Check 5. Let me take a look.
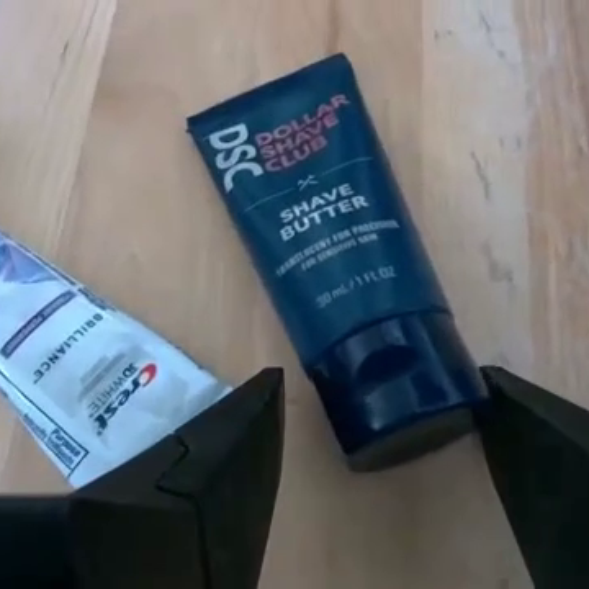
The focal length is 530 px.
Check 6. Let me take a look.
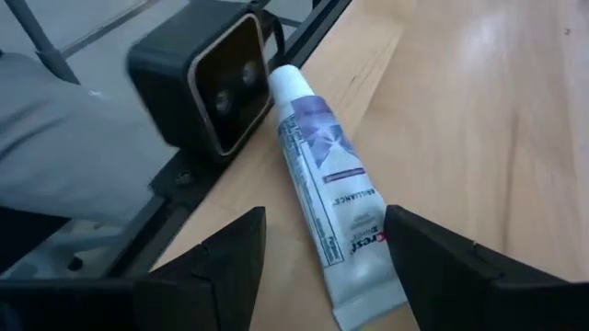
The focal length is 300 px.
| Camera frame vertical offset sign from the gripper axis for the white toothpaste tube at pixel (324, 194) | up |
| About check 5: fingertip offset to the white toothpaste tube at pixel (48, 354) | 0.07 metres left, 0.01 metres up, 0.00 metres forward |
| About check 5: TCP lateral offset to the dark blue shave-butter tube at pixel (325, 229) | 0.01 metres left |
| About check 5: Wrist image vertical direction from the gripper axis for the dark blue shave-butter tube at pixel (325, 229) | up |
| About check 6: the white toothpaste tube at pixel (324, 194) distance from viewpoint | 0.10 metres |
